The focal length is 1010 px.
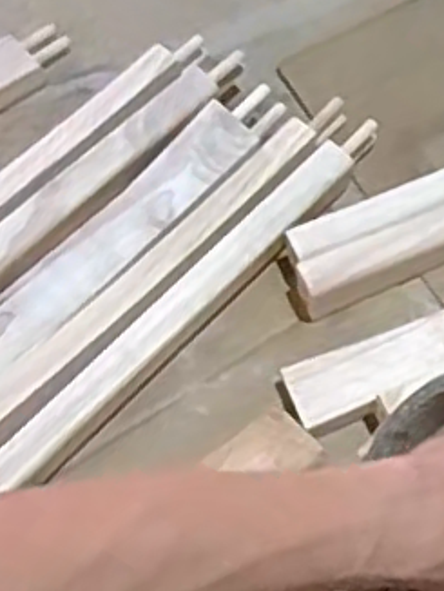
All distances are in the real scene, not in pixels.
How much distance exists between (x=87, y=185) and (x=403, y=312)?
0.824 ft

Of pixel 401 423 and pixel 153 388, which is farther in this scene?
pixel 153 388

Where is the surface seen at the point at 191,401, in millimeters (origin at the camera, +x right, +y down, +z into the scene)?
(-22, 76, 736)

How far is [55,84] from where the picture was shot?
0.88 m

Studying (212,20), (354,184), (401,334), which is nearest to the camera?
(401,334)

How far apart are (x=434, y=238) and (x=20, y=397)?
0.31 m

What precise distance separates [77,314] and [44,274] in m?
0.04

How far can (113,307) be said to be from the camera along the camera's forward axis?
72.6 cm

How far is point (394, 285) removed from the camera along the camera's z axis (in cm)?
75.6

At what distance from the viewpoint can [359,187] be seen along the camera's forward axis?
79.2 centimetres

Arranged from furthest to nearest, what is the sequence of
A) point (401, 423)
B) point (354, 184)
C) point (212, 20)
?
point (212, 20) > point (354, 184) > point (401, 423)

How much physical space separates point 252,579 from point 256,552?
11mm

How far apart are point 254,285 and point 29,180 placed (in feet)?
0.60

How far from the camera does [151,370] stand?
72.3 centimetres

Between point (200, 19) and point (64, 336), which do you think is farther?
point (200, 19)

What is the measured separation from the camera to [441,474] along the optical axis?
0.47 meters

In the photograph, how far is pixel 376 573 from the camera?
0.43 metres

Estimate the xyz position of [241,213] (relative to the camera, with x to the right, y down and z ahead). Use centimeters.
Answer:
(1.5, -6.1, 74.1)

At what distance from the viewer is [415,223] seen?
0.73 metres

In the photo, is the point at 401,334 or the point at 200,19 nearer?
the point at 401,334

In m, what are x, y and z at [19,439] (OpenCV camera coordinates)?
(-0.132, 0.094, 0.683)

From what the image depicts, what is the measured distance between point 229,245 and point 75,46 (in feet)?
0.90

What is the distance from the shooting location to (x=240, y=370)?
741 mm
